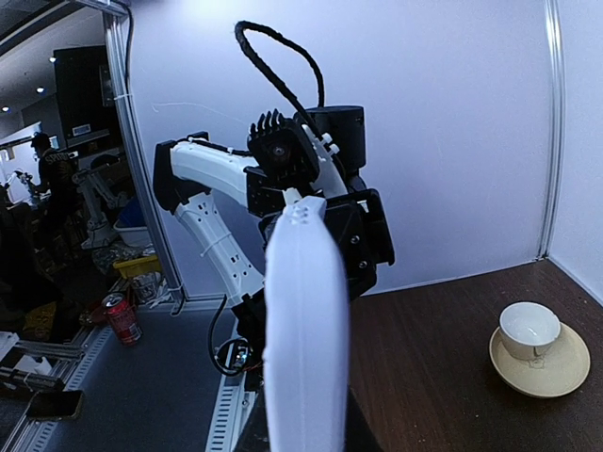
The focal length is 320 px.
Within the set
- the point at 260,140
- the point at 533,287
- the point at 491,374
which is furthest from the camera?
the point at 533,287

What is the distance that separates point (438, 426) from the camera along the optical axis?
0.380 metres

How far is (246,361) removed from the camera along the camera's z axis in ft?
1.839

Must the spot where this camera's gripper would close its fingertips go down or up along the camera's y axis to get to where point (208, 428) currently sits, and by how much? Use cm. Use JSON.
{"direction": "down", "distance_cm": 27.5}

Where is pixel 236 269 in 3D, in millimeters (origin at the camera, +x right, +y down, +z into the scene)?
(-113, 74, 504)

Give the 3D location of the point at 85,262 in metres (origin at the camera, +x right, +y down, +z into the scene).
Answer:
(-2.476, 0.433, 2.982)

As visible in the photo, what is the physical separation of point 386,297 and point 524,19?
75.1cm

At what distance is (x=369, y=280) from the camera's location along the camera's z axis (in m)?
0.234

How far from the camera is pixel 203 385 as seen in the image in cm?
51.3

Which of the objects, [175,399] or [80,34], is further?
[80,34]

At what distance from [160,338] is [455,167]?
2.541 feet

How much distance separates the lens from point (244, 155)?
0.401m

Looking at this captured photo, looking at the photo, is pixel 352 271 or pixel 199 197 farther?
pixel 199 197

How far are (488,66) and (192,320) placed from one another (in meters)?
0.899

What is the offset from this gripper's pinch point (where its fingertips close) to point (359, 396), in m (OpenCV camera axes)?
(0.085, 0.227, 0.371)

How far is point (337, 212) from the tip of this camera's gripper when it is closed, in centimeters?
14.2

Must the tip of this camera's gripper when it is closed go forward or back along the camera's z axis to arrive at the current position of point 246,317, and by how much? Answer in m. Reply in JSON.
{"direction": "forward", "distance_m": 0.408}

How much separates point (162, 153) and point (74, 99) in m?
0.408

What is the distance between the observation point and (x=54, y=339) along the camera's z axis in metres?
1.073

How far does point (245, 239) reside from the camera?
28.05 inches

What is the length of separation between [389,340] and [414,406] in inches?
6.37

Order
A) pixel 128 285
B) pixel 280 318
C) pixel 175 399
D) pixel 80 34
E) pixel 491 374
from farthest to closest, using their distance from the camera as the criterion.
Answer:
1. pixel 80 34
2. pixel 128 285
3. pixel 175 399
4. pixel 491 374
5. pixel 280 318

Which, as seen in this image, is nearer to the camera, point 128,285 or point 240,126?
point 240,126

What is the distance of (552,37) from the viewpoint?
529 mm

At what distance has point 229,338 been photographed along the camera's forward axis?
2.093 ft

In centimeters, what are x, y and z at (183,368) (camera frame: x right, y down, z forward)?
(-24.2, 28.5, 55.4)

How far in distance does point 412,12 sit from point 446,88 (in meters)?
0.178
